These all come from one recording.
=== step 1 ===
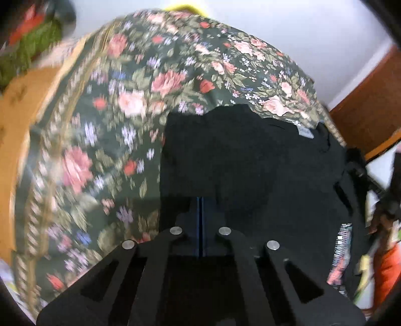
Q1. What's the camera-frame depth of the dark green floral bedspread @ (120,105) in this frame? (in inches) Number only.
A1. 8.2

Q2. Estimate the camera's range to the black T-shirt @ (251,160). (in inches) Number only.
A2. 5.3

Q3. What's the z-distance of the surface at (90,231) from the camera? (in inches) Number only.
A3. 5.6

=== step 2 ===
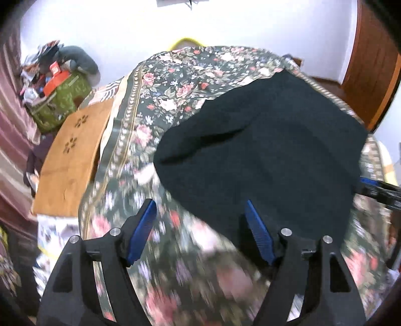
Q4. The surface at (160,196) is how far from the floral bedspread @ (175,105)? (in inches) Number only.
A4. 12.5

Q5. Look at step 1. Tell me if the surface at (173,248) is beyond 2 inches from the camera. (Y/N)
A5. Y

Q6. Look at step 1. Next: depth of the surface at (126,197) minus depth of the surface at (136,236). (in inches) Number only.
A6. 1.1

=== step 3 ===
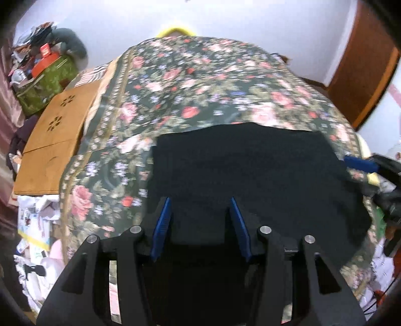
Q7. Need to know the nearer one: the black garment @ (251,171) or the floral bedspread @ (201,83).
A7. black garment

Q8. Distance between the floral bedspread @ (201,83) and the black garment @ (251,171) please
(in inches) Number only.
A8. 9.0

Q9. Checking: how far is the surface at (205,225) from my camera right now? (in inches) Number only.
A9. 5.2

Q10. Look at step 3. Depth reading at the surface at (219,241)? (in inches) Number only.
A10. 4.8

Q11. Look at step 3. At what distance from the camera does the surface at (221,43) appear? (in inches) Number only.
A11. 21.5

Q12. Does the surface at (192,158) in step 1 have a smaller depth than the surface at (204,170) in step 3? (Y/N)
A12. Y

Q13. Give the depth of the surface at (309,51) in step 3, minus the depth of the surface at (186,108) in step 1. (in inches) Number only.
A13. 37.6

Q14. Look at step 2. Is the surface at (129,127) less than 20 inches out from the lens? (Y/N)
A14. Y

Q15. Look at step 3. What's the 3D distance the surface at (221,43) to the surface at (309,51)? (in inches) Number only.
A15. 62.0

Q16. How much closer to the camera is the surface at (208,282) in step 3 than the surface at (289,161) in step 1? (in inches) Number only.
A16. 1.4

